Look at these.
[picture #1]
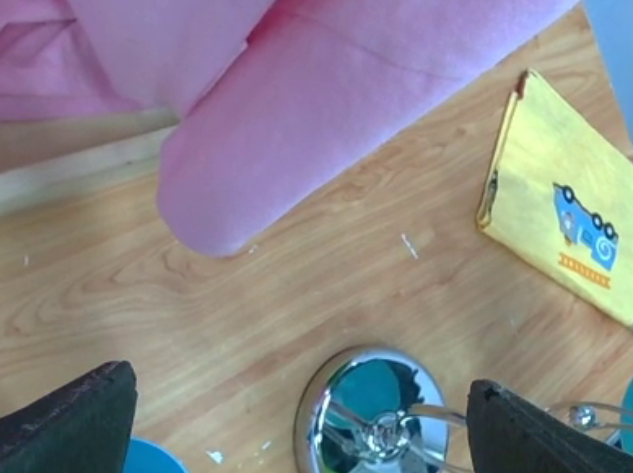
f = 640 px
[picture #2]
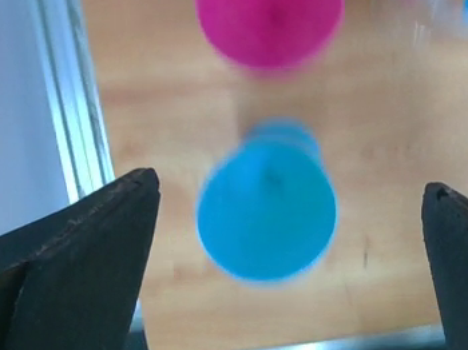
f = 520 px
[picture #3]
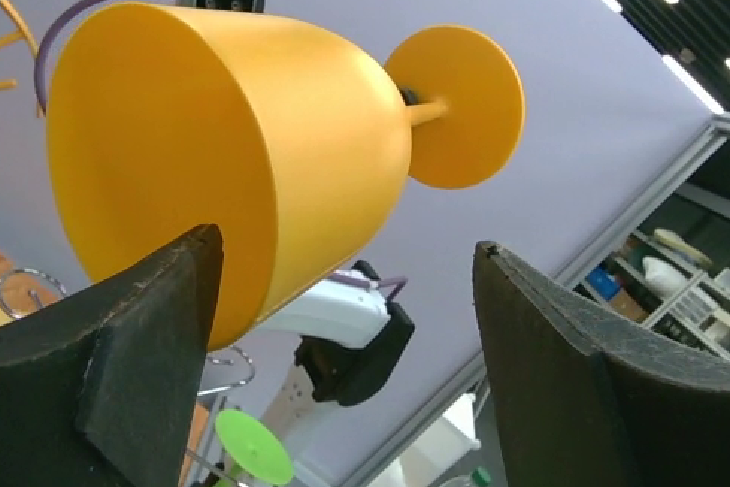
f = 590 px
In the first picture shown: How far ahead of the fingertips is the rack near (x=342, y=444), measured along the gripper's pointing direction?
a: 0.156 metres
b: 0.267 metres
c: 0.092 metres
a: 0.156 metres
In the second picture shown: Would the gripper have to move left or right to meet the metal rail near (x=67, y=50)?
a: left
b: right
a: left
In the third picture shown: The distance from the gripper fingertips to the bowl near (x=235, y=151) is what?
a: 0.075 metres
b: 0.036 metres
b: 0.036 metres
